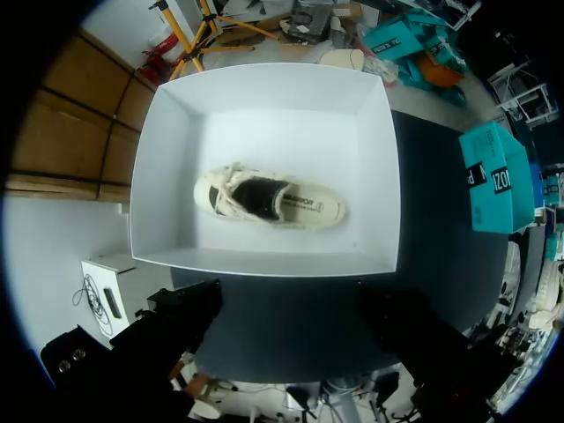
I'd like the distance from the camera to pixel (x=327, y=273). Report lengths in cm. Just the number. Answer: 21.7
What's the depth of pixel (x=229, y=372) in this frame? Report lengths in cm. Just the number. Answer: 34.7
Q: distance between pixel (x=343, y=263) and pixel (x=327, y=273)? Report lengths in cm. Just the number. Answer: 6.2
